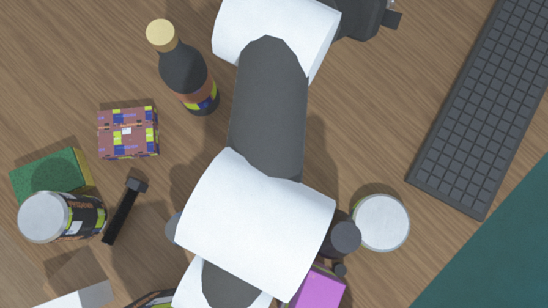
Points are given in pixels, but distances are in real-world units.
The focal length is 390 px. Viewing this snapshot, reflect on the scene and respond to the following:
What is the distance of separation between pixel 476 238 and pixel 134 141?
1148mm

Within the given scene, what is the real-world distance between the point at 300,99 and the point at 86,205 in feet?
1.266

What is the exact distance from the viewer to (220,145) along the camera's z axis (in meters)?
0.626

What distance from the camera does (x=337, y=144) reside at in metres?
0.624

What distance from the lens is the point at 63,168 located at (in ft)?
1.915

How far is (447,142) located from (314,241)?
0.443 metres

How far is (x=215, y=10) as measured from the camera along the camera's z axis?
664 mm

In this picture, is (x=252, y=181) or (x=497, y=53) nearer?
(x=252, y=181)

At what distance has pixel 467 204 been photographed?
59.1 cm

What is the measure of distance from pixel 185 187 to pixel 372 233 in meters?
0.294

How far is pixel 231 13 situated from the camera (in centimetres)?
32.1

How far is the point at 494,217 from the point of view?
4.236 feet

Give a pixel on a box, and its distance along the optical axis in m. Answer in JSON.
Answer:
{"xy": [128, 133], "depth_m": 0.600}

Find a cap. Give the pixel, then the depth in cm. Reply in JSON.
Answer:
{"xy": [339, 269], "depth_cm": 56.5}

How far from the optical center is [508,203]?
1.289m

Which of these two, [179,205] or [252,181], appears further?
[179,205]

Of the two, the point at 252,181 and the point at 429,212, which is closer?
the point at 252,181

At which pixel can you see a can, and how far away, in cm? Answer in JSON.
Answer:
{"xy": [381, 222], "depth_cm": 56.9}

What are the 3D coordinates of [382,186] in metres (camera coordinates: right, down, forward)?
(0.171, 0.050, 0.613)

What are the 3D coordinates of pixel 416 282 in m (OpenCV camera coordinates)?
(0.216, 0.193, 0.589)
